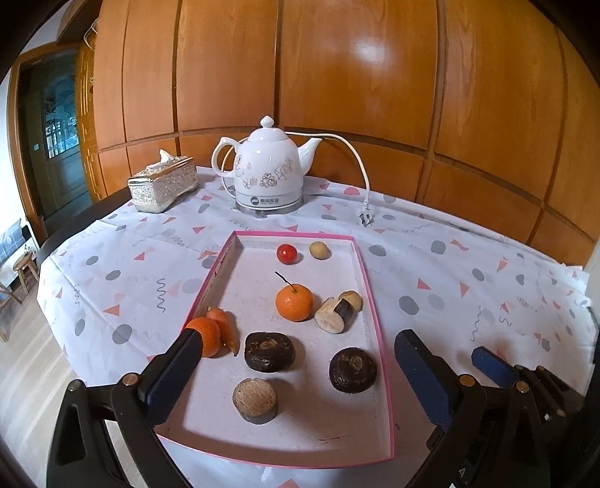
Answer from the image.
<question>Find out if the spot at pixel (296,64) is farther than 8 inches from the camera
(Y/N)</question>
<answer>Y</answer>
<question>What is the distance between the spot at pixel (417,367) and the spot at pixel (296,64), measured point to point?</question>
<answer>It's about 24.1 inches.</answer>
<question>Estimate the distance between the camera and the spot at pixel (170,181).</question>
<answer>That's 19.0 inches.</answer>
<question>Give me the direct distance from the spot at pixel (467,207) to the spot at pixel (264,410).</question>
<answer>Estimated: 23.6 inches.</answer>
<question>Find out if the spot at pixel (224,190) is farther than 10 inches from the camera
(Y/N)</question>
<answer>Y</answer>
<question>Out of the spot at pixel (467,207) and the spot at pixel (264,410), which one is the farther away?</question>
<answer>The spot at pixel (467,207) lies farther out.</answer>
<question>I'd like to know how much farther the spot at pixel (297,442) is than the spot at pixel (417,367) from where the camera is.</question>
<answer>2.3 inches, approximately.</answer>
